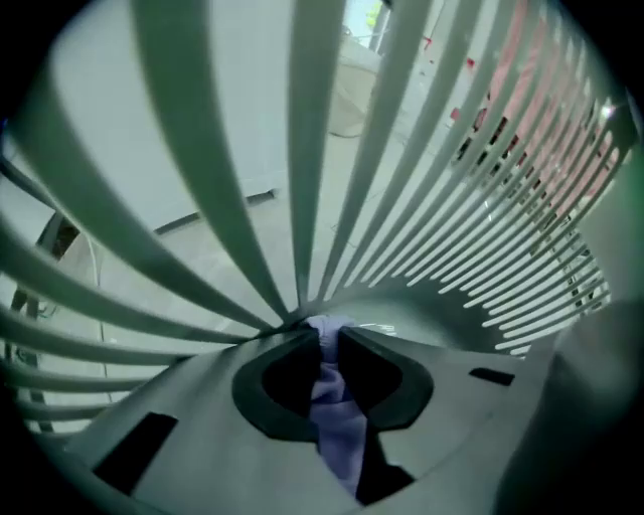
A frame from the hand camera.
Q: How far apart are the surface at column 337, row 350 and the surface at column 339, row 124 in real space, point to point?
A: 51.5cm.
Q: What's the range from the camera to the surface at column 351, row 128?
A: 36.9cm.
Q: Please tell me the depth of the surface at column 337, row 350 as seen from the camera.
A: 9.5cm.
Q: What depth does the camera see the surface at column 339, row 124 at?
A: 35.5cm.
